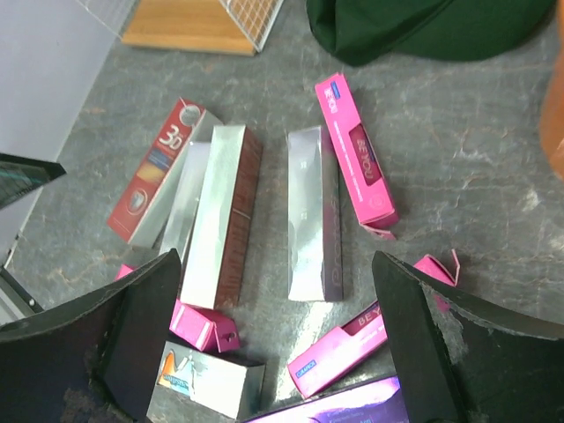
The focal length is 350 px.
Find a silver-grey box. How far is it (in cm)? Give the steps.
Pixel: (226, 385)
Edges: (205, 405), (216, 357)
Size in pixels = sqrt((216 - 205)**2 + (405 - 357)**2) = 49 px
Actual size ~ 4.6 cm
Depth = focal length * actual size / size in pixels = 350 * 4.6 / 49 = 32.9 cm
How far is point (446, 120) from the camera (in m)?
0.336
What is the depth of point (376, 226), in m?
0.320
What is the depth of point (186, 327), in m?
0.361
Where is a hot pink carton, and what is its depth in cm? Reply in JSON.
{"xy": [367, 185], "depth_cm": 31.6}
